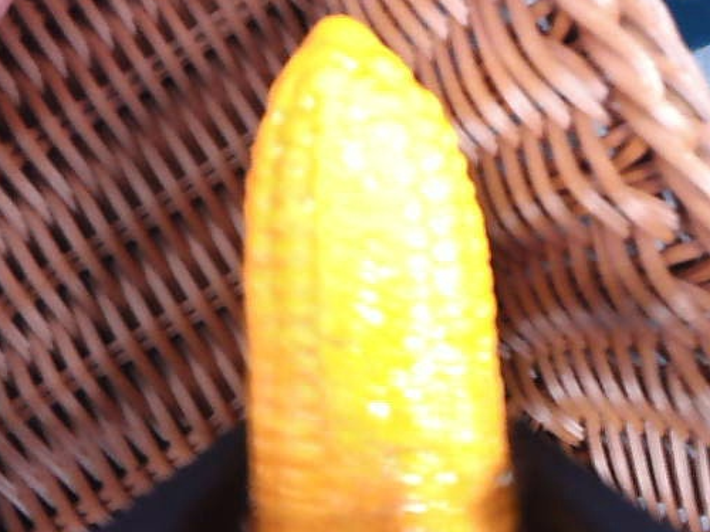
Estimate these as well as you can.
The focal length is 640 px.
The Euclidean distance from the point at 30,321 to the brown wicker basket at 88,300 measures 1.3 cm.
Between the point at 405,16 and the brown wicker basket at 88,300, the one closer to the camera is the point at 405,16.
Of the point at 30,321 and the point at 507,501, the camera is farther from the point at 30,321.
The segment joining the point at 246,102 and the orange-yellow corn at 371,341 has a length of 7.5 cm.
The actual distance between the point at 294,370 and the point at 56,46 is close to 9.5 cm.
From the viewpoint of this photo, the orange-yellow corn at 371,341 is 9.1 cm away.
